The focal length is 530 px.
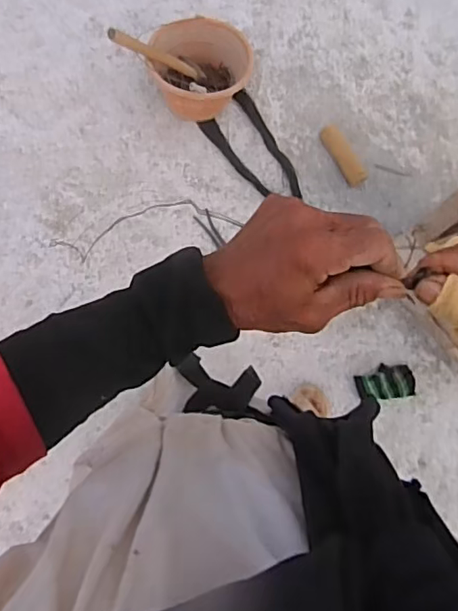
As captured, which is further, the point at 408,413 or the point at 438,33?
the point at 438,33

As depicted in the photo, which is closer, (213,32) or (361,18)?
(213,32)

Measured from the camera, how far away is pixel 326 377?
157.0 centimetres

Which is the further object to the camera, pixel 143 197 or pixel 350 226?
pixel 143 197

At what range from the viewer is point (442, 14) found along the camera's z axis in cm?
184.1

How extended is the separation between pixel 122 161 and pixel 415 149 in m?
0.95

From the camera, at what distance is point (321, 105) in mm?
1694

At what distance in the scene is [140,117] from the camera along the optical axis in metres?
1.61

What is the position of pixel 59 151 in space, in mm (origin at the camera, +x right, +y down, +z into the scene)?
(-528, -481, 1562)

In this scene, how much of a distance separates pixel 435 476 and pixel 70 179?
4.304 feet

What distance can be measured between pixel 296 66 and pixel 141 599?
1.78 meters

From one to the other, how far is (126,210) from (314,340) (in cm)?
66.1

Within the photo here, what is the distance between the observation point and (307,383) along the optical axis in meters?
1.56

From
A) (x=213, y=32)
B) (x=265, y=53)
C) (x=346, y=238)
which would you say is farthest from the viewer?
(x=265, y=53)

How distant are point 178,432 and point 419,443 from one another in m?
1.26

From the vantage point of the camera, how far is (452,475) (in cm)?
156.2

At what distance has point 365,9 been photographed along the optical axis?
5.902 ft

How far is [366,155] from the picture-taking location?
5.523ft

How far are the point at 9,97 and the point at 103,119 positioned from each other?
32.0 centimetres

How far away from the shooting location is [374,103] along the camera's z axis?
67.91 inches

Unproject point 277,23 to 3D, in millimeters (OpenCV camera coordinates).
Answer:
(178, -1007, 1743)

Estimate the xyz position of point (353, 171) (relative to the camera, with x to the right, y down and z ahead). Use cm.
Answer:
(39.8, -43.6, 166.8)

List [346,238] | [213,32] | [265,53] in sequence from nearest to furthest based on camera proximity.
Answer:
[346,238] → [213,32] → [265,53]
